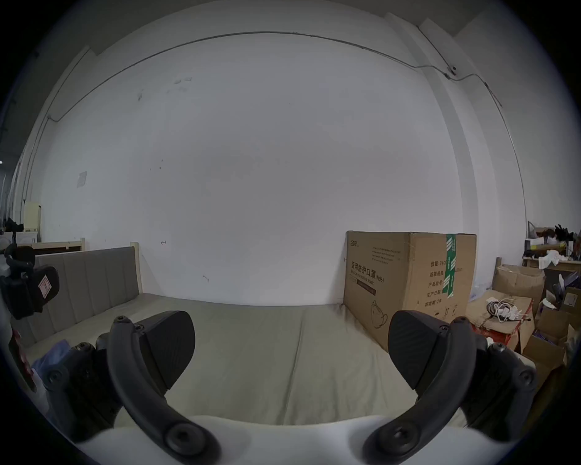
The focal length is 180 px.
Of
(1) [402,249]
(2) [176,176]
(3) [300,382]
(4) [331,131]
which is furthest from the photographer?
(4) [331,131]

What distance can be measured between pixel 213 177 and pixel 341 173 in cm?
85.0

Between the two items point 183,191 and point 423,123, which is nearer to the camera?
point 183,191

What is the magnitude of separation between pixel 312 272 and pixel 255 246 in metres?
0.396

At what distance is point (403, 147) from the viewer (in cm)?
116.0

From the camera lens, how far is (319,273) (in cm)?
111.3

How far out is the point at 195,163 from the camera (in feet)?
3.363

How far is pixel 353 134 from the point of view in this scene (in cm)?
112.1

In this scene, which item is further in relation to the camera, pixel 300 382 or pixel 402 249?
pixel 402 249

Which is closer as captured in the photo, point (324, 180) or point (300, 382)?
point (300, 382)

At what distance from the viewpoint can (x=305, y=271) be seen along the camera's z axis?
1103mm

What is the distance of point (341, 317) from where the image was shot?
89.4 cm

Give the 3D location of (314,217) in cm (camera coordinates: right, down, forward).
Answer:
(15.4, -9.8, 110.7)

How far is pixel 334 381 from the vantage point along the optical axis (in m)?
0.419

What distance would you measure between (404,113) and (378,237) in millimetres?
1372

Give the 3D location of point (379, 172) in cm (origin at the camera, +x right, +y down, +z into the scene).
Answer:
(66.4, -44.1, 114.5)

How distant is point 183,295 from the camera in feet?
3.352

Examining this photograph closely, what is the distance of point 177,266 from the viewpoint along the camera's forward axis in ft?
3.347

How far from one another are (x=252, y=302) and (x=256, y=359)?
552 mm

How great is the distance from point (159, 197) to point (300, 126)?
1126 millimetres

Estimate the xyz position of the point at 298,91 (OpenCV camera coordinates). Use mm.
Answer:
(64, -1100, 1082)

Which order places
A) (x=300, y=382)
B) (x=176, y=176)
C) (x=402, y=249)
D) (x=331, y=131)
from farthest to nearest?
(x=331, y=131) > (x=176, y=176) > (x=402, y=249) > (x=300, y=382)

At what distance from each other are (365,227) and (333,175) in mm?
416
